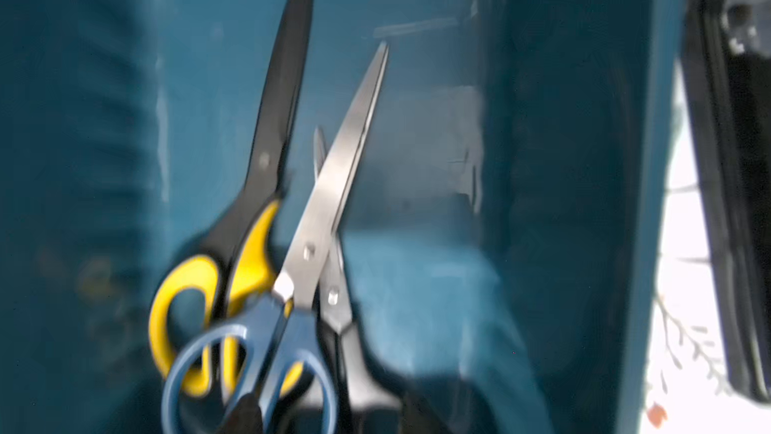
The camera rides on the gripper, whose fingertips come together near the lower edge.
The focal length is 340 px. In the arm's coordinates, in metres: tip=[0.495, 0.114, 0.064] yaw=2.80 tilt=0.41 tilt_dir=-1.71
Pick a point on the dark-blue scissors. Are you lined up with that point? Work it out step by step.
Dark-blue scissors: pixel (275, 334)
Where the gripper would land: (359, 347)
Error right in the picture ≈ -0.031 m
Error up in the picture ≈ 0.008 m
Picture right, in the arm's axes = (cos(yaw), sin(yaw)) = (cos(2.80), sin(2.80)) = (-0.942, 0.335)
Picture up, in the arm's axes = (-sin(yaw), cos(yaw)) = (-0.335, -0.942)
Move = error right * picture right + error up * picture up = -0.031 * (-0.942, 0.335) + 0.008 * (-0.335, -0.942) = (0.027, -0.018) m
New position = tip + move = (0.495, 0.114) + (0.027, -0.018) = (0.522, 0.096) m
Distance to move = sqrt(0.027^2 + (-0.018)^2) = 0.032 m
Lined up (within 0.02 m)? 0.032 >= 0.02, so no
